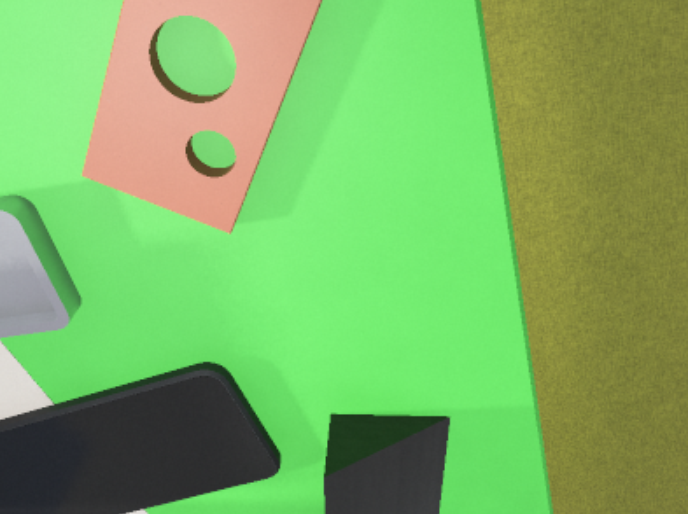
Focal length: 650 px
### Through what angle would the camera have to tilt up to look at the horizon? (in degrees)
59 deg

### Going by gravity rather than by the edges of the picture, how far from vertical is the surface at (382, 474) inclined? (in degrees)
56 deg

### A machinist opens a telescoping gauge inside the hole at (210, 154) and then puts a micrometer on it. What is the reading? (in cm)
1.7 cm

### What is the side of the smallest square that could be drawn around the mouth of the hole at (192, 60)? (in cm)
2.7 cm

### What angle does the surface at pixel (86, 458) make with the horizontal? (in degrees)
0 deg

